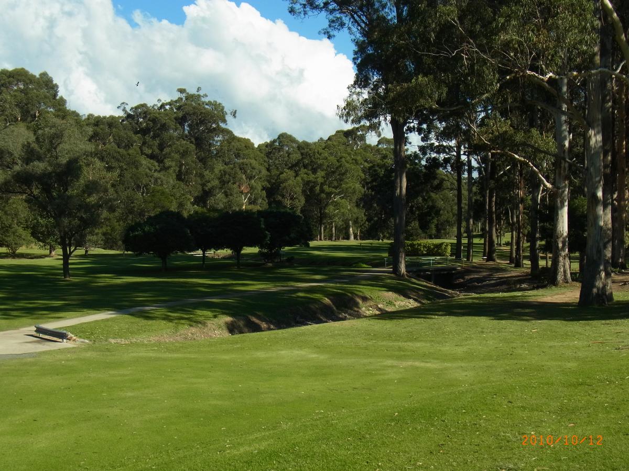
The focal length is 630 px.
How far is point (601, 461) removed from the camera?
21.4 ft

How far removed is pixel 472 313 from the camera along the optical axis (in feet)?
81.0

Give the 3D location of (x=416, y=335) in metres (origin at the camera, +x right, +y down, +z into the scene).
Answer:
(3.18, 3.11, 19.56)

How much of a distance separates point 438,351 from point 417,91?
679 inches

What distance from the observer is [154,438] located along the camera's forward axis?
8.57 metres

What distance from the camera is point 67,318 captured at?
23.1 m

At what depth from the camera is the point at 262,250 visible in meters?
60.6

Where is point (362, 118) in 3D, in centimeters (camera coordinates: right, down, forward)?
(299, -726, 3872)

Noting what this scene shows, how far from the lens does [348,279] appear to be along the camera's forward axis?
137ft

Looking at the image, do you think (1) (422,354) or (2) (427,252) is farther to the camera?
(2) (427,252)

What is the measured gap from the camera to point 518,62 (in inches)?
1082

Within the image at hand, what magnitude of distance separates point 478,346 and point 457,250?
4494cm

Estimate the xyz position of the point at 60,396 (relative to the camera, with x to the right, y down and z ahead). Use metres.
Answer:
(-4.46, 2.84, 11.01)

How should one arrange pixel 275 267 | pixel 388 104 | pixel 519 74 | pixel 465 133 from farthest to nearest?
pixel 275 267 > pixel 465 133 > pixel 388 104 > pixel 519 74

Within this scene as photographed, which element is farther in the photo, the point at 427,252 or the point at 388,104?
the point at 427,252

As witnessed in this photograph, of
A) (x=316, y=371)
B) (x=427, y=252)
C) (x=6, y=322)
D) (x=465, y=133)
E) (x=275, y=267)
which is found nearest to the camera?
(x=316, y=371)

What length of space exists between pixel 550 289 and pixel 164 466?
95.3ft

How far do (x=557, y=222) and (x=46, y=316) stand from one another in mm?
24856

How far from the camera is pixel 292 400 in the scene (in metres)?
10.7

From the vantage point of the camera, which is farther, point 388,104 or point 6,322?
point 388,104

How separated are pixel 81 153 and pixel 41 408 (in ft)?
124

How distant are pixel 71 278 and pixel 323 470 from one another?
139 feet

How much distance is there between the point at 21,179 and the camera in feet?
144
